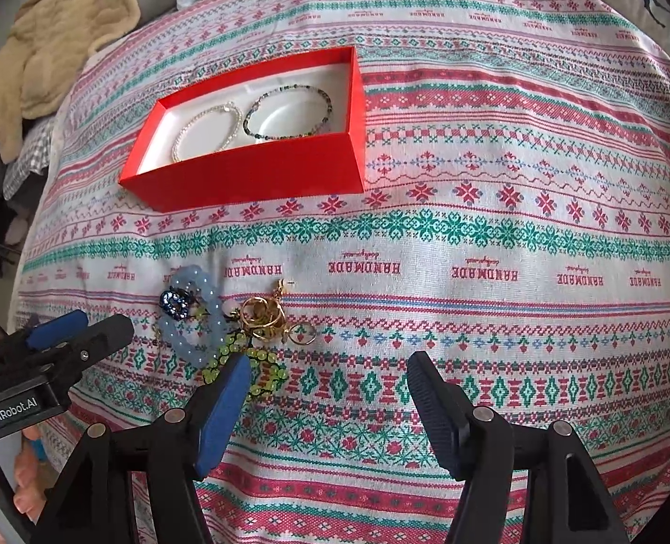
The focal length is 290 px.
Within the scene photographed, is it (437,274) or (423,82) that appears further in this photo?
(423,82)

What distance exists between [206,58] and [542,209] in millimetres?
394

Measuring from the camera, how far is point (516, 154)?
0.165 meters

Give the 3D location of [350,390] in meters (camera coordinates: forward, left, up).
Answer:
(0.149, -0.009, -0.064)

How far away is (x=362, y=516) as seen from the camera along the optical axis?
0.120 metres

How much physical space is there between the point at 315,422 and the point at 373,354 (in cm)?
4.9

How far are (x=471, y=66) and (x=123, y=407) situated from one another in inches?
16.20

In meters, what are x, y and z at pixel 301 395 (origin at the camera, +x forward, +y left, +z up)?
(0.154, 0.019, -0.070)

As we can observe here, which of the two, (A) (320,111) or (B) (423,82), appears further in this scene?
(B) (423,82)

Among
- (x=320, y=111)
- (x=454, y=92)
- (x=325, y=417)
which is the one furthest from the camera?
(x=454, y=92)

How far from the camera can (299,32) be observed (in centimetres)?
24.8

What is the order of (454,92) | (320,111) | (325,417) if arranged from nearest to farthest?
(325,417) < (320,111) < (454,92)

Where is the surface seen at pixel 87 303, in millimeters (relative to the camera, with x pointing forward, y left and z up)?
(214, 251, -30)

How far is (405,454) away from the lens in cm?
12.6

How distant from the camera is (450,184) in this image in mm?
166

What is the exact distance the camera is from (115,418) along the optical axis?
165 millimetres

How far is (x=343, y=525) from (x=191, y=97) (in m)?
0.338

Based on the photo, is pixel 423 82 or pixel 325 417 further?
pixel 423 82

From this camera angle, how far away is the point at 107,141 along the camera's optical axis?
283 millimetres

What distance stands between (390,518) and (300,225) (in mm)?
183

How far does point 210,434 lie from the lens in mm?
69

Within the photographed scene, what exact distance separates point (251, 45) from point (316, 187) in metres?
0.240

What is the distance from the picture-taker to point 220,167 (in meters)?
0.164
